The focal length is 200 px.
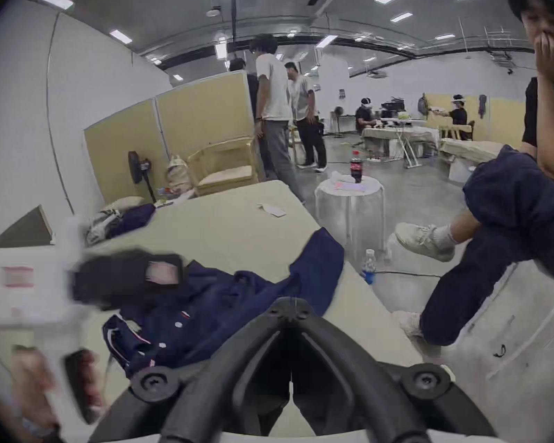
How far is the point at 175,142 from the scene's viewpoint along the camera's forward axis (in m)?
1.815

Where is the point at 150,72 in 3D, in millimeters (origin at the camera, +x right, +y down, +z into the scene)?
(-3081, -3501, 3184)

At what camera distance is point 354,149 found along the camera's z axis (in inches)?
166.98

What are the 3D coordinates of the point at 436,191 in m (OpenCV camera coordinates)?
(1.763, -0.325, 1.707)

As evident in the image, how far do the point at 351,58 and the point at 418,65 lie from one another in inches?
110.57

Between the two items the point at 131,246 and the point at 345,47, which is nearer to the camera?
the point at 131,246

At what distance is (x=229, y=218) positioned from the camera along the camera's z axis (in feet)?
2.546

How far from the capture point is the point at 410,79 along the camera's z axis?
163.10 inches

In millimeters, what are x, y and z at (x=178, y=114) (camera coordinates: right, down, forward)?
(-1028, -1083, 1689)

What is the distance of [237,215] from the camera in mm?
792

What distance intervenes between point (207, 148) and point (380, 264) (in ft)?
5.841

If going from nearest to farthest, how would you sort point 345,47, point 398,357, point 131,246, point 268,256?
point 398,357, point 268,256, point 131,246, point 345,47

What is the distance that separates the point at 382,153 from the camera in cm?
350.4

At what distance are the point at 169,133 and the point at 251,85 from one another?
0.982 metres

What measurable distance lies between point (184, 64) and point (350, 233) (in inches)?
279.90

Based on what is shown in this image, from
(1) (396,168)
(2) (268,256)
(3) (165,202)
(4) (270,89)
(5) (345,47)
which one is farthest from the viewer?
(5) (345,47)

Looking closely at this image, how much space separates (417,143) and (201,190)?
3502 millimetres

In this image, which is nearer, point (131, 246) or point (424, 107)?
point (131, 246)

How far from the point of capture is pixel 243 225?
70.1 centimetres

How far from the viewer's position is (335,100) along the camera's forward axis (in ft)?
20.909

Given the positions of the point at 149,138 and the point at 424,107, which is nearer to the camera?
the point at 149,138

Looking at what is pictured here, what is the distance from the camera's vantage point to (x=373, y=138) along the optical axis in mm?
3549

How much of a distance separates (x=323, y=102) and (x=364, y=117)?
10.937 feet
